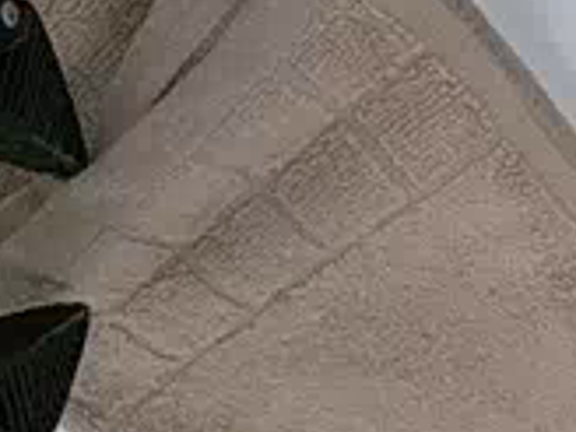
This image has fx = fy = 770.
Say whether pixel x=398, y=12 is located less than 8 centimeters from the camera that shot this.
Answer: No
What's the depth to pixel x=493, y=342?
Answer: 24.3 centimeters
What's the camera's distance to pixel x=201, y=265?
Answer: 22.8 centimeters
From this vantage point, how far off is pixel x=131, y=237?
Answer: 21.3 centimeters
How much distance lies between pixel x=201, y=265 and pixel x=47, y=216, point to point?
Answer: 4.5 centimeters
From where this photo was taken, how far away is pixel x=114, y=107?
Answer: 20.4 centimeters
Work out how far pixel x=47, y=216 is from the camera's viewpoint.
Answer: 21.0 centimeters
